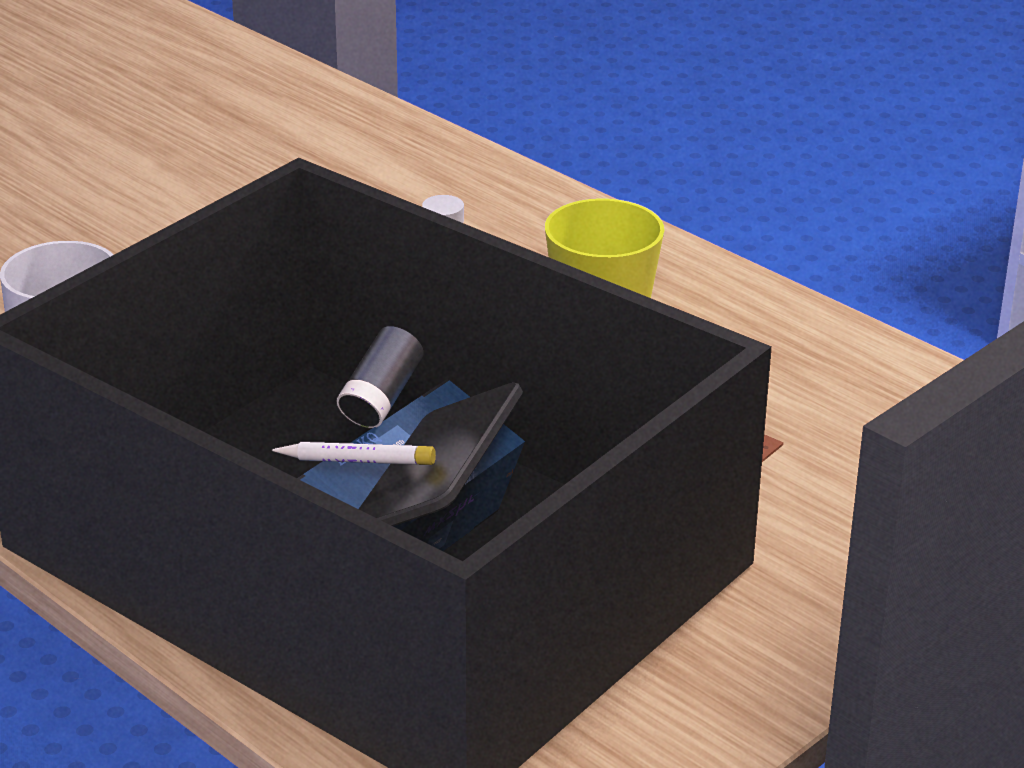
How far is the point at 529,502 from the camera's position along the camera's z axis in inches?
60.69

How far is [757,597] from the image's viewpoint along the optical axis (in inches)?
57.69

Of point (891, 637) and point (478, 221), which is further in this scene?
point (478, 221)

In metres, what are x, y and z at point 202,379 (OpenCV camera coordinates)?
(-0.218, -0.003, 1.588)

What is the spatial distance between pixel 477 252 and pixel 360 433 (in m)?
0.178

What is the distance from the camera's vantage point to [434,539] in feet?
4.803

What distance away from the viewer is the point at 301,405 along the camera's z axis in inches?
64.53

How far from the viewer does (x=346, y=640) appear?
1295 millimetres

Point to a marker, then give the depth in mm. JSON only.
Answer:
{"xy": [360, 453], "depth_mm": 1376}

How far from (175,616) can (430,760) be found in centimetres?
20.7

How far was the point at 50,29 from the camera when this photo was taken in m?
2.195

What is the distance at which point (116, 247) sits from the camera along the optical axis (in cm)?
184.0

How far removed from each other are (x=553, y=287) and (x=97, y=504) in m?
0.327

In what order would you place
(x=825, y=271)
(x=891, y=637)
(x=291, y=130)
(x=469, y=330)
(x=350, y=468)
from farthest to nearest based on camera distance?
(x=825, y=271) → (x=291, y=130) → (x=469, y=330) → (x=350, y=468) → (x=891, y=637)

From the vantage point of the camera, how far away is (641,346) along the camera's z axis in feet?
4.770

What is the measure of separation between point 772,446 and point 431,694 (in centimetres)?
43.1

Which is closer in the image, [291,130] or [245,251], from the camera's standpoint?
[245,251]

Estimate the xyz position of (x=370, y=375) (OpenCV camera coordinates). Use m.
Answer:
(-0.091, -0.005, 1.448)

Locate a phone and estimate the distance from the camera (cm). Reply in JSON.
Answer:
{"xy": [454, 459], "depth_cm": 136.1}
